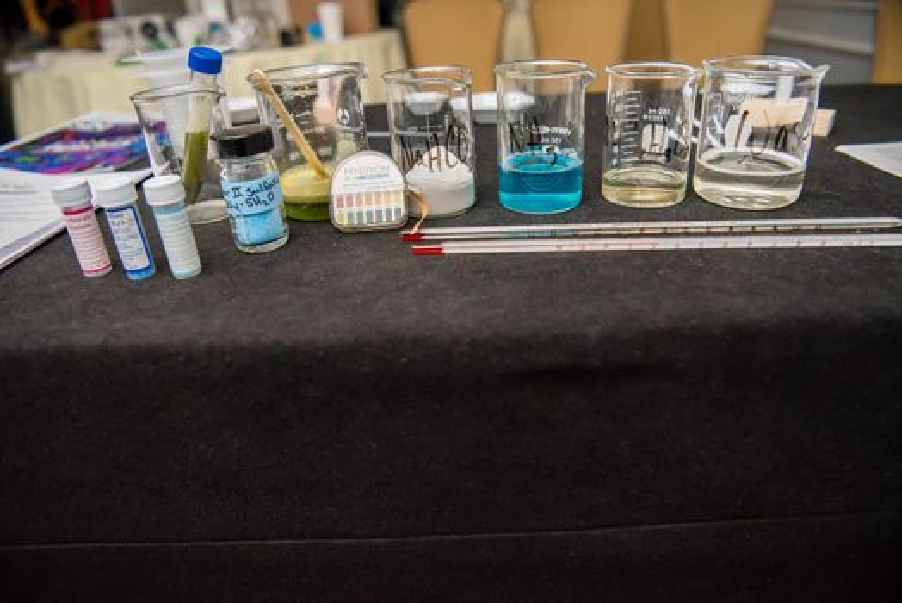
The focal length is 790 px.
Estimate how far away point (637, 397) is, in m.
0.447
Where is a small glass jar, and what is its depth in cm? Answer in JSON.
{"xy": [252, 188], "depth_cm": 49.2}
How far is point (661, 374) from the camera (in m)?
0.440
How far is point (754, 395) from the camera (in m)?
0.444
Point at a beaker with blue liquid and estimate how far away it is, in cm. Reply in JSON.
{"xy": [541, 133], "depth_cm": 54.7}
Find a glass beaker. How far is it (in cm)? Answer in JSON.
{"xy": [317, 124], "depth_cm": 56.6}
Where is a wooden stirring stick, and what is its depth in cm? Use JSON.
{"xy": [291, 124], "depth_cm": 53.2}
